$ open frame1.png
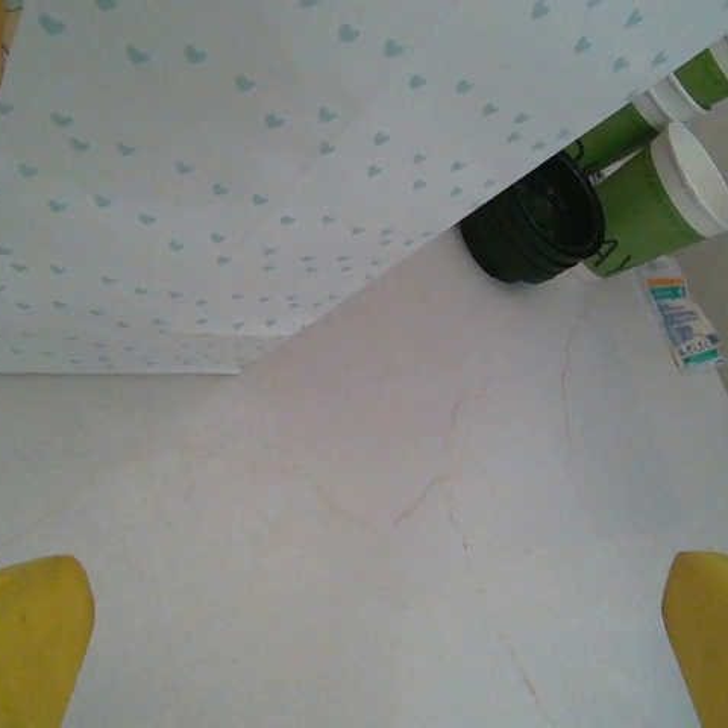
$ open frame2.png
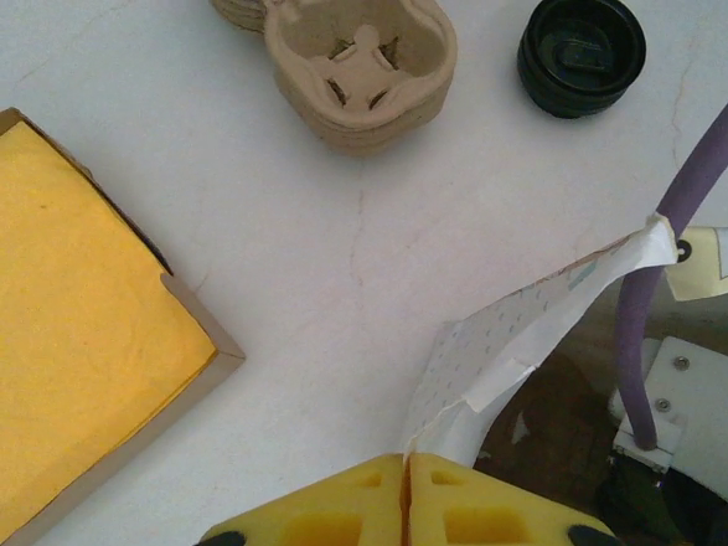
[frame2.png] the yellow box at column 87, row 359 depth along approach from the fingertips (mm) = 189
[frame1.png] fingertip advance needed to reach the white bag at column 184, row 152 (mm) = 52
